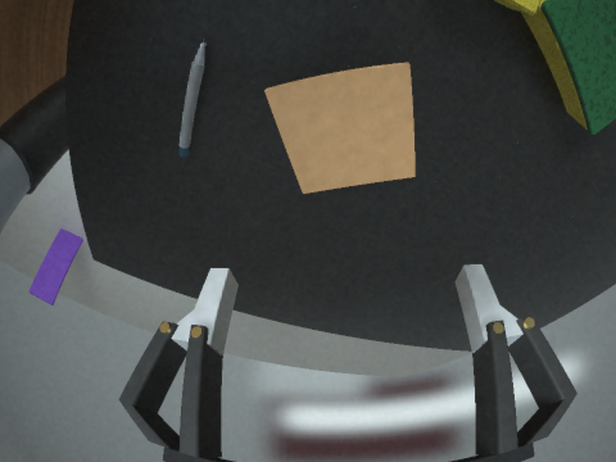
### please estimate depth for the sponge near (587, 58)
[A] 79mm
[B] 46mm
[A] 79mm

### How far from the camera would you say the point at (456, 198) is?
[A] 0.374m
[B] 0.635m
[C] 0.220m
[C] 0.220m

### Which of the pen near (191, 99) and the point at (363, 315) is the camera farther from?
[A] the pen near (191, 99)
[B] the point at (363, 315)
[B] the point at (363, 315)

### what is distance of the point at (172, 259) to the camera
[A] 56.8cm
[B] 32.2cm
[B] 32.2cm

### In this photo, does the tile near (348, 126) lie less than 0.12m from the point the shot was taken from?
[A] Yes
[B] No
[B] No

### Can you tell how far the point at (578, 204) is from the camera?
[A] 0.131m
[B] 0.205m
[B] 0.205m

